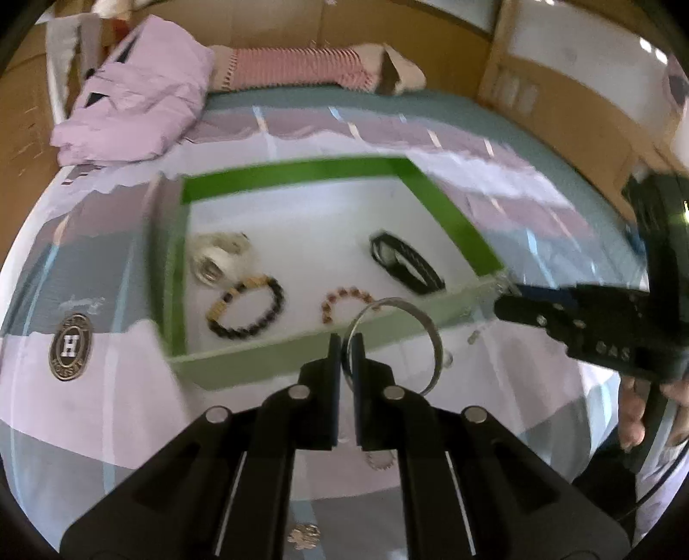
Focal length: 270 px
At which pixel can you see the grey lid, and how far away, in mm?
No grey lid in view
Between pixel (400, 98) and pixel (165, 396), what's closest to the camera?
pixel (165, 396)
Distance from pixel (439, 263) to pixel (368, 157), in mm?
156
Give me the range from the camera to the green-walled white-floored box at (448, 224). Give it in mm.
277
